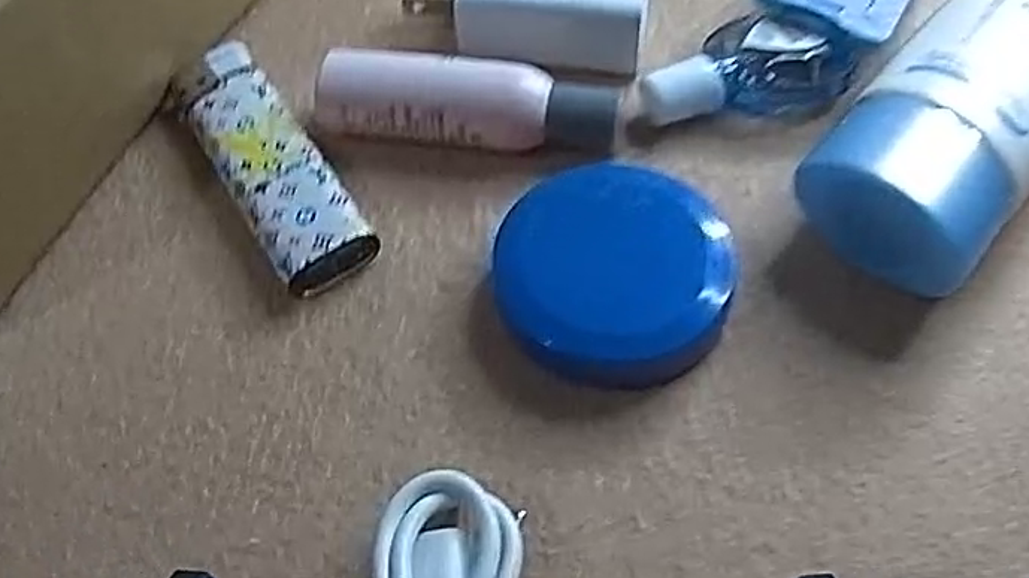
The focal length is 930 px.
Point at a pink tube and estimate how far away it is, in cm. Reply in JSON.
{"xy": [450, 96], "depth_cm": 20.5}
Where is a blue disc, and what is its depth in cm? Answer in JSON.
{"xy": [613, 272], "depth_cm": 18.2}
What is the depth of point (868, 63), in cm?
22.5
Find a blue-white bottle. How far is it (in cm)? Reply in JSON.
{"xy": [956, 130], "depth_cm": 17.6}
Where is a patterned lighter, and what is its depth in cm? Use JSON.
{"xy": [285, 175], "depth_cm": 20.5}
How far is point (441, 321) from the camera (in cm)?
19.5
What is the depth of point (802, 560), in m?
0.16
